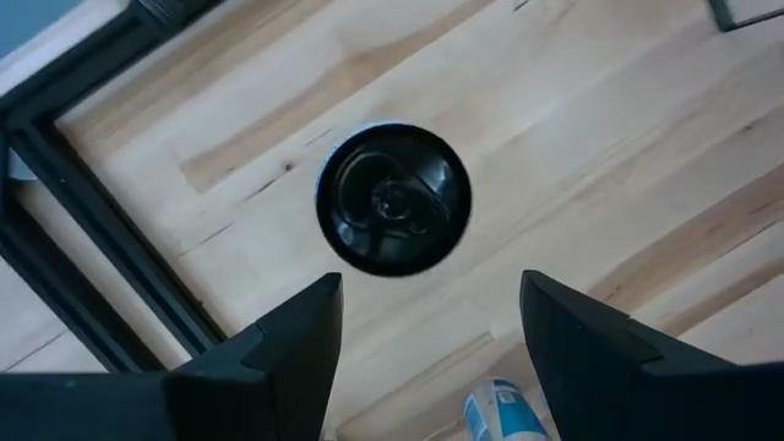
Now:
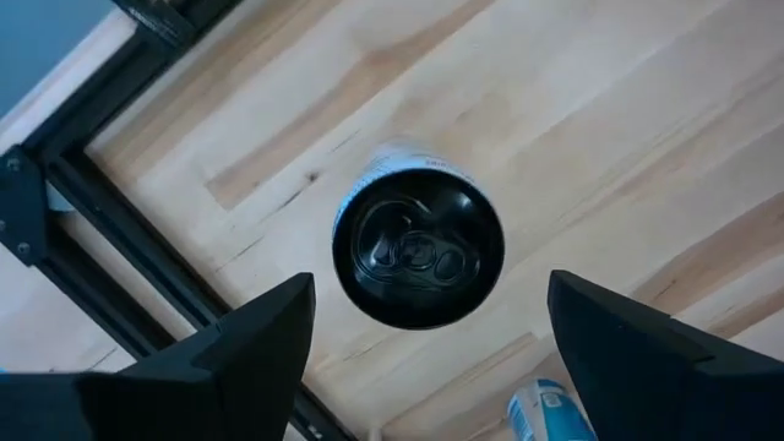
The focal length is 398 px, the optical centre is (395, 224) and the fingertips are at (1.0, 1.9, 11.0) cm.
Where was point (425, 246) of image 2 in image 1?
[401, 197]
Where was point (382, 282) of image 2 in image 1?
[362, 232]
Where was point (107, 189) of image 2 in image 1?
[75, 163]
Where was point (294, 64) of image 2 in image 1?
[280, 56]
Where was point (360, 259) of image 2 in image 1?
[341, 207]
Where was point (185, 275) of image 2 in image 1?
[151, 259]
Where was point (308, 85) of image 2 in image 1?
[291, 77]
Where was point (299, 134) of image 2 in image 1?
[279, 123]
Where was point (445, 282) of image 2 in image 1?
[417, 232]
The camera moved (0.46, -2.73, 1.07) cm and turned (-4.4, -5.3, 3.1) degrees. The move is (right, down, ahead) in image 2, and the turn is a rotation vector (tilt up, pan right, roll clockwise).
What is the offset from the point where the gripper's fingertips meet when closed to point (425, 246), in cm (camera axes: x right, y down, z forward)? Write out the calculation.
Match in image 1: (401, 197)
Lens distortion: small
With the camera's turn undone = (401, 197) rotated by (4.4, 5.3, -3.1) degrees = (436, 165)
Parallax in y = 165 - 246 = -81 px
Pixels from centre = 165 - 224 = -59 px
Depth = (focal length × move down - pixels from centre × move ahead) / parallax = (398 × (-2.73) - (-59) × 1.07) / (-81) = (-1086.54 - (-63.13)) / (-81) = -1023.41 / (-81) = 12.6 cm
Right of the camera = (x - centre x) × depth / focal length = (425 - 395) × 12.6 / 398 = 0.9 cm
Down from the camera = (y - centre y) × depth / focal length = (246 - 224) × 12.6 / 398 = 0.7 cm
Offset = (right, down, depth) - fingertips = (0.9, 0.7, 12.6) - (1.0, 1.9, 11.0) = (-0.1, -1.2, 1.6) cm
Would the fingertips close on that exact spot? no
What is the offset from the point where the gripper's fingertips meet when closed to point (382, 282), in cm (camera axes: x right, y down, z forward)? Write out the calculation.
Match in image 1: (362, 232)
Lens distortion: small
With the camera's turn undone = (362, 232) rotated by (4.4, 5.3, -3.1) degrees = (399, 202)
Parallax in y = 202 - 282 = -80 px
Pixels from centre = 202 - 224 = -22 px
Depth = (focal length × move down - pixels from centre × move ahead) / parallax = (398 × (-2.73) - (-22) × 1.07) / (-80) = (-1086.54 - (-23.54)) / (-80) = -1063 / (-80) = 13.3 cm
Right of the camera = (x - centre x) × depth / focal length = (382 - 395) × 13.3 / 398 = -0.4 cm
Down from the camera = (y - centre y) × depth / focal length = (282 - 224) × 13.3 / 398 = 1.9 cm
Offset = (right, down, depth) - fingertips = (-0.4, 1.9, 13.3) - (1.0, 1.9, 11.0) = (-1.4, 0.0, 2.3) cm
Would the fingertips close on that exact spot? no
